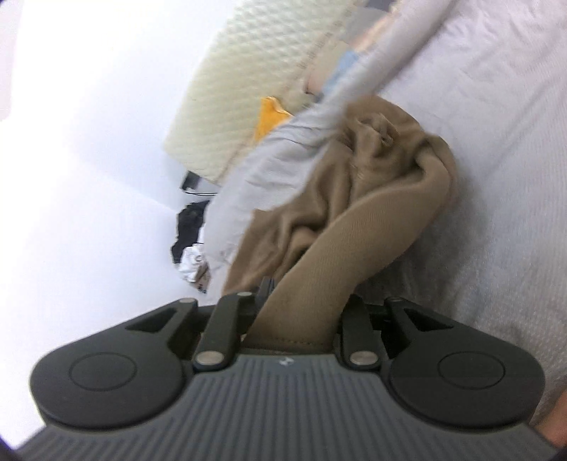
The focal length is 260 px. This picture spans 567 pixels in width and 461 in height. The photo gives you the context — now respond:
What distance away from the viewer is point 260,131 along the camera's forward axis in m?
1.031

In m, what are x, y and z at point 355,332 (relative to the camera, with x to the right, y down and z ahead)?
(0.019, 0.033, 0.068)

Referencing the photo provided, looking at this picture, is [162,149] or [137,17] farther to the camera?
[162,149]

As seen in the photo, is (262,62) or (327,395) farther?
(262,62)

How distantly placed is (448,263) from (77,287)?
161.2cm

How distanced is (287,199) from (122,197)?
123.8cm

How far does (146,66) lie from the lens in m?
0.988

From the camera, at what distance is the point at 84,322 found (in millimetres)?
1032

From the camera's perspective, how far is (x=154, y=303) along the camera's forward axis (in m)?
1.297

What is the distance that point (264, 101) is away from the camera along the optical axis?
39.50 inches

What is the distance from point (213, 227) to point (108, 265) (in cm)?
74.5

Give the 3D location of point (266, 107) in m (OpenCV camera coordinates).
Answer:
(-0.088, -0.450, 0.999)

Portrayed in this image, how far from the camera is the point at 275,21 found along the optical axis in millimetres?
795

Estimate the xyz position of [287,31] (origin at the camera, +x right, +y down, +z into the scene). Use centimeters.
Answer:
(0.0, -71.2, 81.7)

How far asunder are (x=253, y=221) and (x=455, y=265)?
429 millimetres

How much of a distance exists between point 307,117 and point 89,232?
1.367 m

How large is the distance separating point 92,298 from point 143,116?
1036mm

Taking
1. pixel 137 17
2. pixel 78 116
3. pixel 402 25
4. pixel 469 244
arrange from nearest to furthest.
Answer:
pixel 469 244 → pixel 402 25 → pixel 137 17 → pixel 78 116

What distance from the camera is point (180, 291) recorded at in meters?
1.410

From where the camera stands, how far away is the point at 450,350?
0.170ft

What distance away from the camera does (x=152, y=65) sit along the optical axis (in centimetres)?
98.5

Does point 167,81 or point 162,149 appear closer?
point 167,81

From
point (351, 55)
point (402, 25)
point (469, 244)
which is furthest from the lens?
point (351, 55)
